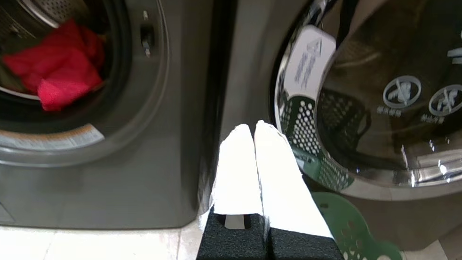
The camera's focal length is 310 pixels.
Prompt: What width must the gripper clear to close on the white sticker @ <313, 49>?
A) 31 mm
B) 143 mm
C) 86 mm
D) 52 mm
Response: D) 52 mm

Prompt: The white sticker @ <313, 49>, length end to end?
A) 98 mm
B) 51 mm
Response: A) 98 mm

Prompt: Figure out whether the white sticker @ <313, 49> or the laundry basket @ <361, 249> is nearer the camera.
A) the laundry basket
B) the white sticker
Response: B) the white sticker

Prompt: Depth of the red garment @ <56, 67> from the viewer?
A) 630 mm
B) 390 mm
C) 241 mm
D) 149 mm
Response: A) 630 mm

